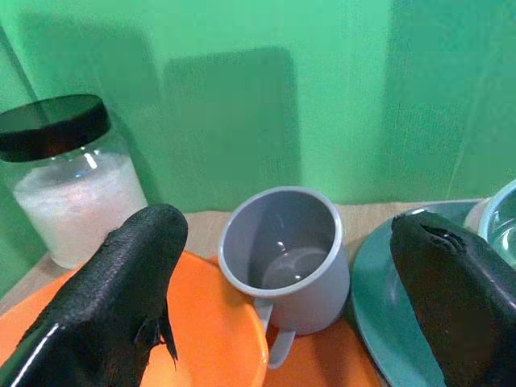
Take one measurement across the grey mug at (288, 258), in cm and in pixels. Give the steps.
Real span ~ 10.4 cm
Endpoints: (257, 194), (323, 328)
Span in pixels = sqrt((323 - 257)**2 + (328 - 194)**2) = 149 px
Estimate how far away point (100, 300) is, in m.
0.059
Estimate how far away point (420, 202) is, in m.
0.356
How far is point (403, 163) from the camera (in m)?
0.332
